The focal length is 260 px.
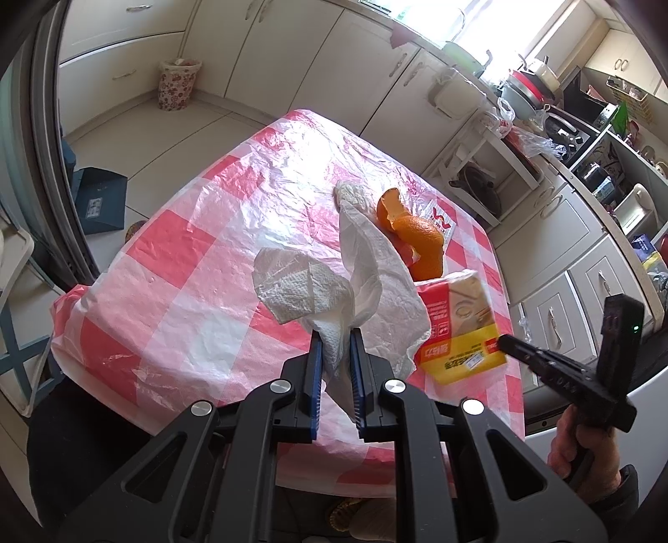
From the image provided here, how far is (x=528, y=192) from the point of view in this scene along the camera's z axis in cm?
87.1

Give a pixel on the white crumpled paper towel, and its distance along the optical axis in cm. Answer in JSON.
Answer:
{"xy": [334, 301], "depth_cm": 12.0}

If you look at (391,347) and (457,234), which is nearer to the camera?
(391,347)

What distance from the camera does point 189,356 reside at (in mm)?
136

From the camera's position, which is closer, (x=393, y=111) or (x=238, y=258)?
(x=238, y=258)

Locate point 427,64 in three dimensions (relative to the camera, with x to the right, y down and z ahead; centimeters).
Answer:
(40.6, -88.1, 77.2)

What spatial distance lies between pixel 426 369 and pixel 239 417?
206 millimetres

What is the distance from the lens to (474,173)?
101.0 centimetres

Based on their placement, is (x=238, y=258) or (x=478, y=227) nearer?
(x=238, y=258)

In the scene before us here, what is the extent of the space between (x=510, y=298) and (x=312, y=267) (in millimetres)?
995

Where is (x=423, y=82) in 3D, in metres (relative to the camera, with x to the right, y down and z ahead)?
(0.398, -0.823, 0.841)

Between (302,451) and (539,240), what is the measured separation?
1077mm

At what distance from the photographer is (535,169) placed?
79.1cm

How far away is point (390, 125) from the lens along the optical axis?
1.038 metres

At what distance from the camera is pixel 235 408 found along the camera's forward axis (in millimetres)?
71

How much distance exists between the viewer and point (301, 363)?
3.62 inches

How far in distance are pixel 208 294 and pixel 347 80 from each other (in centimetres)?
115.8

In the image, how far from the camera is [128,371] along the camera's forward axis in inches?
4.58
